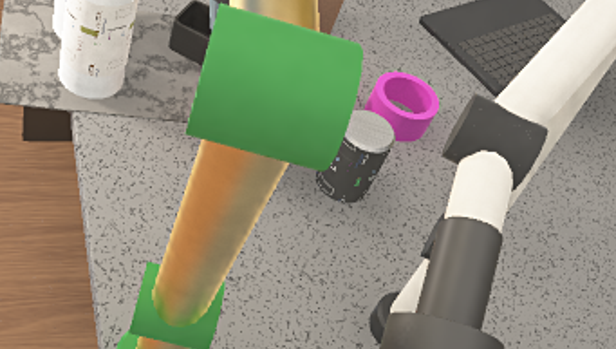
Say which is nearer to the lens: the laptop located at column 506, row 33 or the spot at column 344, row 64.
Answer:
spot at column 344, row 64
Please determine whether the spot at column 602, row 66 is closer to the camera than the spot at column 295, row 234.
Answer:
yes
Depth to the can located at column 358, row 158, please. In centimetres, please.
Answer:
103.4
